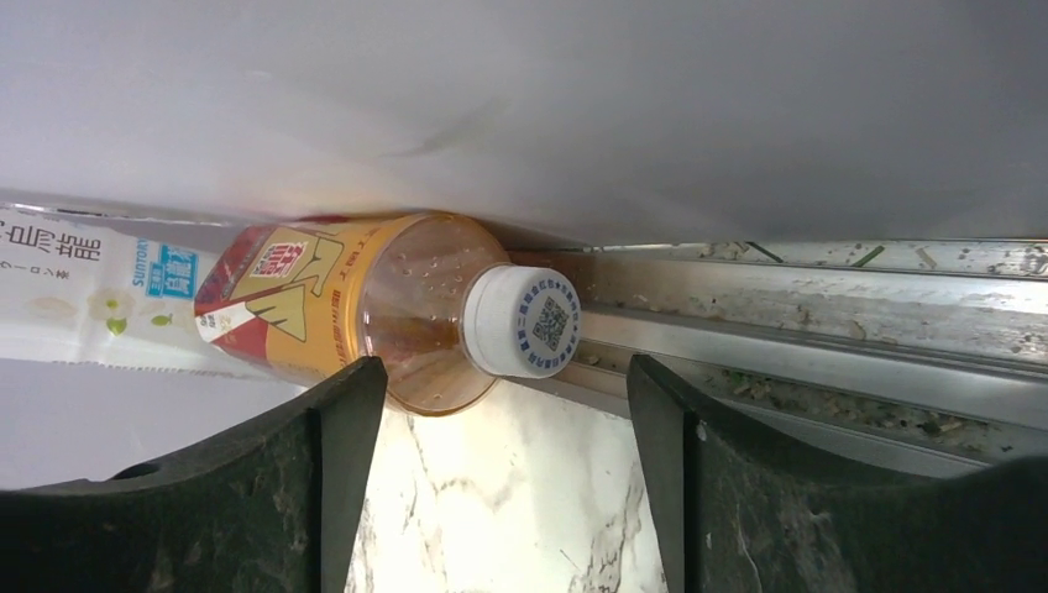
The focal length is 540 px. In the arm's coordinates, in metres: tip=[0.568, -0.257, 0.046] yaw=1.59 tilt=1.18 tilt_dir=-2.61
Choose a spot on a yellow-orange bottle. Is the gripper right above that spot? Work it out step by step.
Yellow-orange bottle: at (402, 289)
Spot straight below the gripper: (580, 361)
Gap right in the picture: about -0.016 m
Gap up in the picture: about 0.021 m
Picture right, in the arm's axes = (cos(yaw), sin(yaw)) = (cos(1.59), sin(1.59)) = (-0.019, 1.000)
Picture up, in the arm's axes = (-sin(yaw), cos(yaw)) = (-1.000, -0.019)
Move = gap right * picture right + gap up * picture up = -0.016 * (-0.019, 1.000) + 0.021 * (-1.000, -0.019) = (-0.021, -0.016) m
Target = tip + move = (0.568, -0.257) + (-0.021, -0.016) = (0.547, -0.273) m
Distance to move = sqrt((-0.021)^2 + (-0.016)^2) = 0.026 m
Lined up (within 0.02 m)? 0.026 >= 0.02, so no
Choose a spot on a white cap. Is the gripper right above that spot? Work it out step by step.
White cap: at (522, 315)
Spot straight below the gripper: (580, 361)
Gap right in the picture: about 0.018 m (as if seen from straight overhead; perspective puts the point's pixel left of the landing spot)
Gap up in the picture: about 0.014 m
Picture right, in the arm's axes = (cos(yaw), sin(yaw)) = (cos(1.59), sin(1.59)) = (-0.019, 1.000)
Picture up, in the arm's axes = (-sin(yaw), cos(yaw)) = (-1.000, -0.019)
Move = gap right * picture right + gap up * picture up = 0.018 * (-0.019, 1.000) + 0.014 * (-1.000, -0.019) = (-0.014, 0.018) m
Target = tip + move = (0.568, -0.257) + (-0.014, 0.018) = (0.554, -0.239) m
Distance to move = sqrt((-0.014)^2 + 0.018^2) = 0.023 m
Lined up (within 0.02 m)? 0.023 >= 0.02, so no
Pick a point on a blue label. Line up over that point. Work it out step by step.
Blue label: at (172, 271)
Spot straight below the gripper: (580, 361)
Gap right in the picture: about -0.167 m
Gap up in the picture: about 0.038 m
Picture right, in the arm's axes = (cos(yaw), sin(yaw)) = (cos(1.59), sin(1.59)) = (-0.019, 1.000)
Picture up, in the arm's axes = (-sin(yaw), cos(yaw)) = (-1.000, -0.019)
Move = gap right * picture right + gap up * picture up = -0.167 * (-0.019, 1.000) + 0.038 * (-1.000, -0.019) = (-0.035, -0.168) m
Target = tip + move = (0.568, -0.257) + (-0.035, -0.168) = (0.533, -0.425) m
Distance to move = sqrt((-0.035)^2 + (-0.168)^2) = 0.172 m
Lined up before moving (within 0.02 m)? 0.172 >= 0.02, so no
